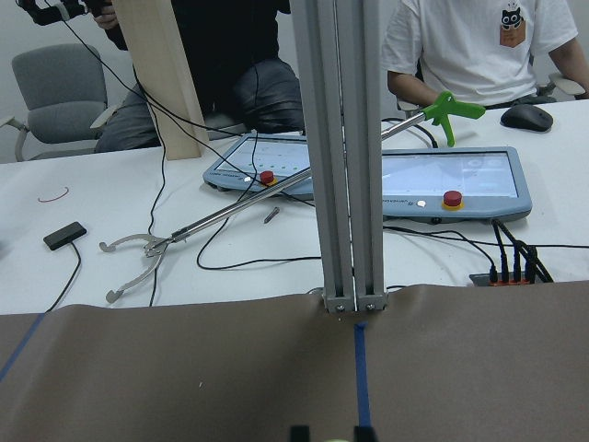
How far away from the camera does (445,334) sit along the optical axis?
43.4 centimetres

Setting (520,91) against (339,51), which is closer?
(339,51)

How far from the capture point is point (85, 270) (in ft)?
2.562

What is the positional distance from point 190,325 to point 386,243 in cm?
37.0

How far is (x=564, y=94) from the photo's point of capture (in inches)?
56.53

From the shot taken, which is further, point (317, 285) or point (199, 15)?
point (199, 15)

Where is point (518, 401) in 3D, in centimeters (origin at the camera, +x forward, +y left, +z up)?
(37.0, -19.5, -15.9)

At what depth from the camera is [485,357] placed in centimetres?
40.8

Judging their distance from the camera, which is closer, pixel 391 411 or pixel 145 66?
pixel 391 411

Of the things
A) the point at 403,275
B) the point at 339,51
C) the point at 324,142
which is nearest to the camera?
the point at 339,51

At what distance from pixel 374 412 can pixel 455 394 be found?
0.246 feet

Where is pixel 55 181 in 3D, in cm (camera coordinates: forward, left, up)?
(109.6, 61.8, 9.7)

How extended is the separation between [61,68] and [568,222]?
2165 mm

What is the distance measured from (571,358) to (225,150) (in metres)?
0.891

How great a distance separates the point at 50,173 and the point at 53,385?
2.804 ft

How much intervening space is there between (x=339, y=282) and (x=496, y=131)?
0.728 metres

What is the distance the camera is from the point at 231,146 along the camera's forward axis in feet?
3.420

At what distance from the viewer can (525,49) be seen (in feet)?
4.645

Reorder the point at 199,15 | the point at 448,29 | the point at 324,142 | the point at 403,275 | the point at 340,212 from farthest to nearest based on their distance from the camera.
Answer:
the point at 448,29 → the point at 199,15 → the point at 403,275 → the point at 340,212 → the point at 324,142

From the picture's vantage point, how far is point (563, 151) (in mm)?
873

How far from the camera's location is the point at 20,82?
2019 mm

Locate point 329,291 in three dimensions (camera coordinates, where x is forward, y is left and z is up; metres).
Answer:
(0.458, -0.038, -0.078)

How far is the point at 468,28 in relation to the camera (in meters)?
1.390
